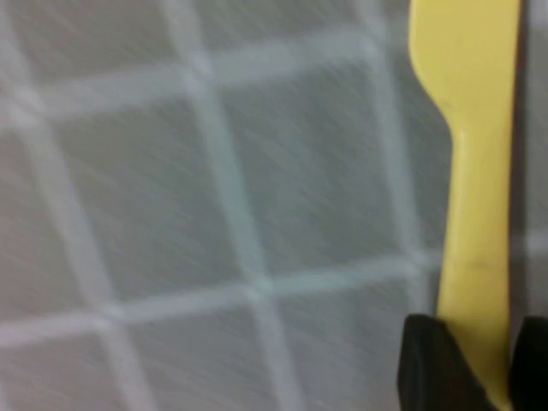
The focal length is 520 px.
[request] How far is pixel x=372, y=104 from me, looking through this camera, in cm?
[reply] 13.3
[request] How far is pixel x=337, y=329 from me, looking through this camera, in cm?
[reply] 15.1
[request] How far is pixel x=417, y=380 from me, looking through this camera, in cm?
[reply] 9.1
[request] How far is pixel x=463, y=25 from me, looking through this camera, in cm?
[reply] 11.8
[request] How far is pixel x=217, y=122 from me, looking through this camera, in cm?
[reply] 13.4
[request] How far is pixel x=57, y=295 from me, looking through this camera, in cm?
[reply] 14.8
